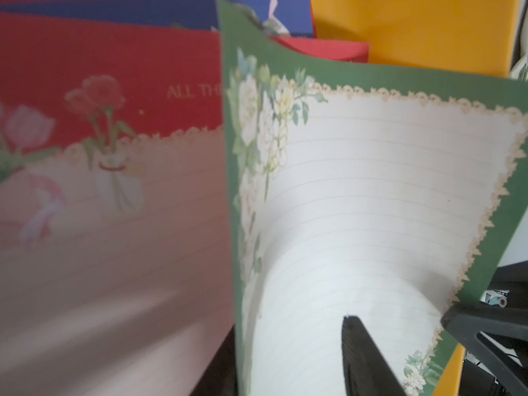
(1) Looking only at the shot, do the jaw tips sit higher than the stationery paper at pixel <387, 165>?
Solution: No.
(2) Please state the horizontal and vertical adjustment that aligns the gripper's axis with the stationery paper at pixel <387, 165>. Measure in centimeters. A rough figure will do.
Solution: 4 cm right, then 4 cm up.
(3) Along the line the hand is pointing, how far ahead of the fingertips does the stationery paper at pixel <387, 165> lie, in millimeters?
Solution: Roughly 42 mm.
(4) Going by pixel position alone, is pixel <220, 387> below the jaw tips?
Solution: Yes.
